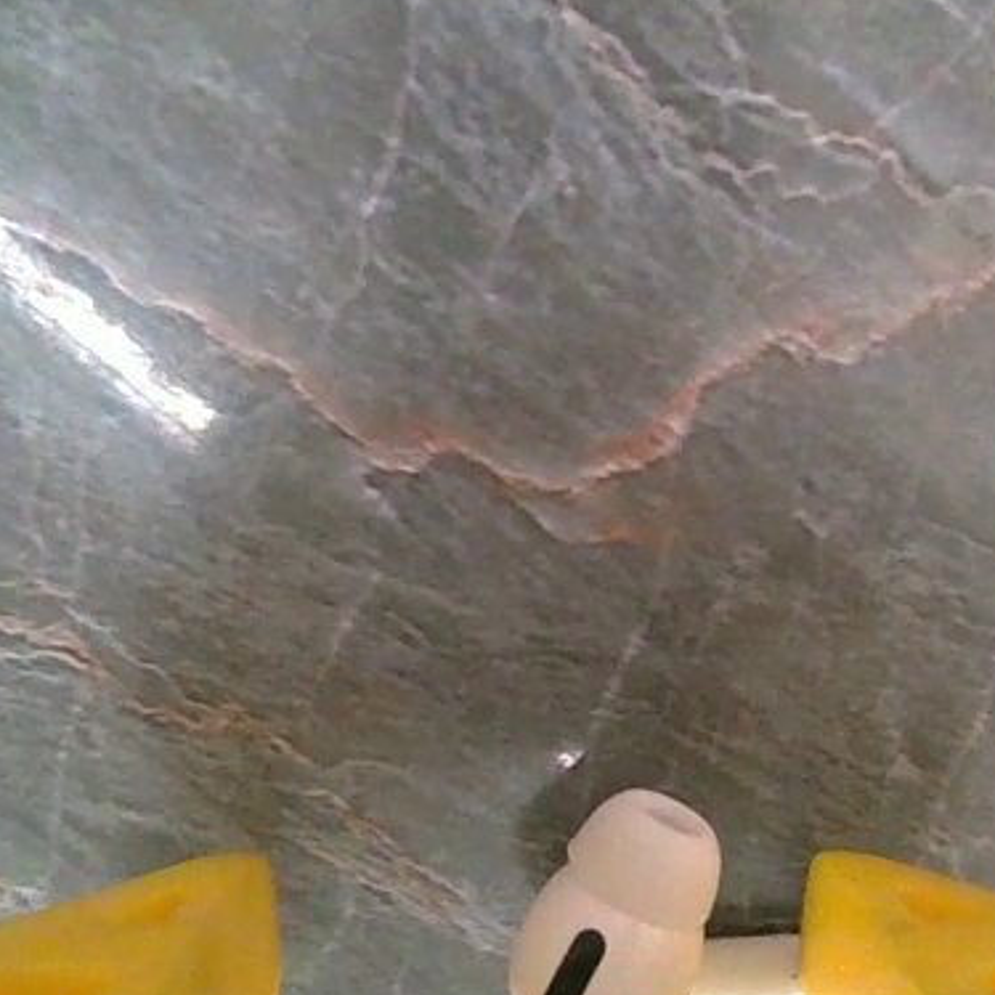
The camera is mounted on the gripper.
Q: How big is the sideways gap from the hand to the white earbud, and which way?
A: 0.006 m right
